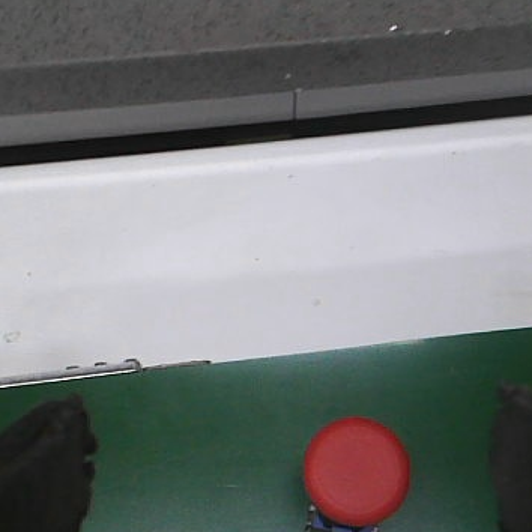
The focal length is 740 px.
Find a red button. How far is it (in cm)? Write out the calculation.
Position in the image: (355, 460)
Edge pixels: (356, 417), (356, 525)
Size in pixels = 525 - 417 = 108 px
True size ≈ 4.0 cm
Depth = focal length * true size / size in pixels = 740 * 4.0 / 108 = 27.4 cm
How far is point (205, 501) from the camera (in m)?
0.329
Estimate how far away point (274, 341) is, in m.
0.427
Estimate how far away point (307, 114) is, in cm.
48.3
